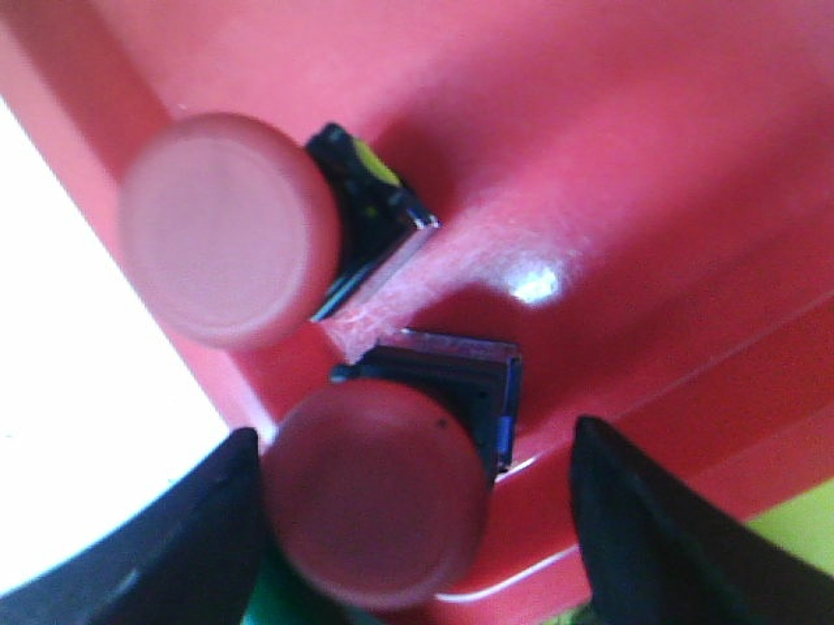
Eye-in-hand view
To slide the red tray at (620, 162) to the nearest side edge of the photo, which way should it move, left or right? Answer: right
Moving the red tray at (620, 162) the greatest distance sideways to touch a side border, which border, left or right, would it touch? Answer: left
